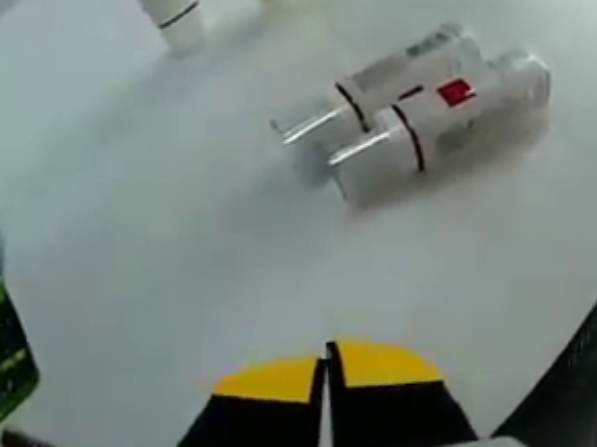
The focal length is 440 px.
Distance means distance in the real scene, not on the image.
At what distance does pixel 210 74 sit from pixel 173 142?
6.6 centimetres

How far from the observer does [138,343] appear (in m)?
0.204

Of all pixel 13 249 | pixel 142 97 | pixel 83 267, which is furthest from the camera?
pixel 142 97

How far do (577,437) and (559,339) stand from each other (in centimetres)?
4.2

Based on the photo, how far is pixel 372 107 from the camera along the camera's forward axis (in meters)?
0.203

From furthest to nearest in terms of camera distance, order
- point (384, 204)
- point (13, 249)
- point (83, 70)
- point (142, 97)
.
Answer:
point (83, 70), point (142, 97), point (13, 249), point (384, 204)

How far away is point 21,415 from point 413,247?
0.237 m

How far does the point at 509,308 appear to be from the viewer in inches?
6.29

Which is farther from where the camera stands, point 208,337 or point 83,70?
point 83,70

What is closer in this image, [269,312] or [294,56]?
[269,312]

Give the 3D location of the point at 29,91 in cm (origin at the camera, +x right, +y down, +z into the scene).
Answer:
(-31.5, -13.9, 41.6)

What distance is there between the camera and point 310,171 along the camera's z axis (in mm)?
228

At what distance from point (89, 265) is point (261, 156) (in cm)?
12.5

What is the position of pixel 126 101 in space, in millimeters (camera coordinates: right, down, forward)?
(-143, -95, 325)

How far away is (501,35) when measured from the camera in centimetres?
23.6

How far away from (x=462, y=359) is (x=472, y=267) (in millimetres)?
40

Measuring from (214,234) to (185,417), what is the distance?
0.096 meters

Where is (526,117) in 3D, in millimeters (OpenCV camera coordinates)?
(120, -52, 201)

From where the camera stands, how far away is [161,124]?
291mm

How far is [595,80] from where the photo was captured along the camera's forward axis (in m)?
0.196

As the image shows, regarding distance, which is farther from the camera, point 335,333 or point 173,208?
point 173,208

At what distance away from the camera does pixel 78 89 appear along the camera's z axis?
1.209 ft

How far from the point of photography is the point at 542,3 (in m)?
0.241
